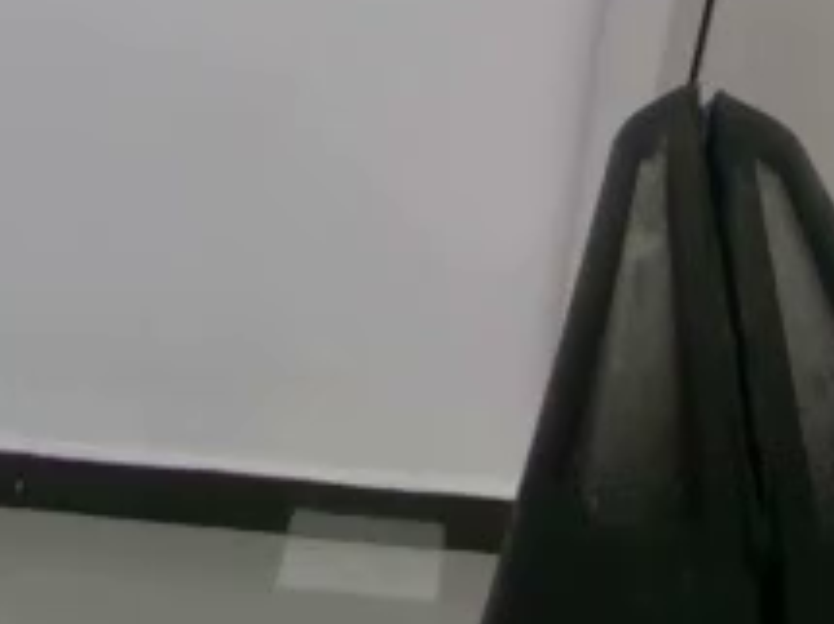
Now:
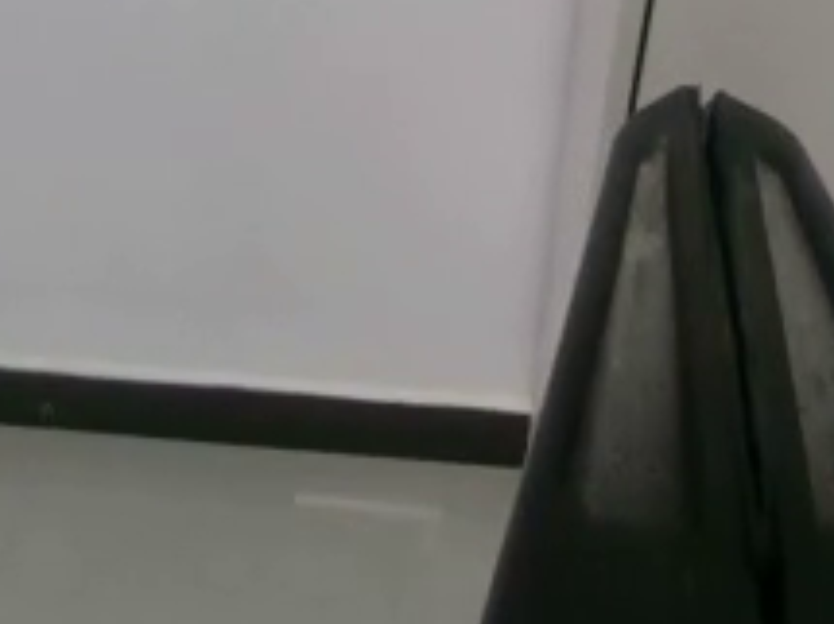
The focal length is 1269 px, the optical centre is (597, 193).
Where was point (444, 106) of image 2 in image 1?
[444, 192]
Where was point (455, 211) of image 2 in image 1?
[455, 299]
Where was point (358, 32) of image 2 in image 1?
[352, 115]
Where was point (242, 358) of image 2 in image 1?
[226, 442]
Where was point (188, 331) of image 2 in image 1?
[169, 414]
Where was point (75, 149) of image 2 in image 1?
[47, 229]
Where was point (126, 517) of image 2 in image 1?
[100, 609]
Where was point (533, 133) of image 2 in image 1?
[540, 222]
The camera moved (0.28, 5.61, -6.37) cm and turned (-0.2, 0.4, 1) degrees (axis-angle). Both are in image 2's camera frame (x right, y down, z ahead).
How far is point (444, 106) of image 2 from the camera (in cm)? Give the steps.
Match in image 1: (444, 192)
Lens distortion: small
Without the rotation = (444, 192) rotated by (0.2, -0.4, -1) degrees = (435, 190)
Parallax in y = 190 - 106 = 84 px
Pixels from centre = 190 - 193 = -3 px
Depth = (focal length × move down - pixels from centre × move ahead) / parallax = (1269 × 5.61 - (-3) × (-6.37)) / 84 = (7119.09 - 19.11) / 84 = 7099.98 / 84 = 84.5 cm
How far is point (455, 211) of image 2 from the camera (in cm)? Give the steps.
Match in image 1: (455, 299)
Lens distortion: small
Without the rotation = (455, 299) rotated by (0.2, -0.4, -1) degrees = (448, 297)
Parallax in y = 297 - 211 = 86 px
Pixels from centre = 297 - 193 = 104 px
Depth = (focal length × move down - pixels from centre × move ahead) / parallax = (1269 × 5.61 - 104 × (-6.37)) / 86 = (7119.09 - (-662.48)) / 86 = 7781.57 / 86 = 90.5 cm
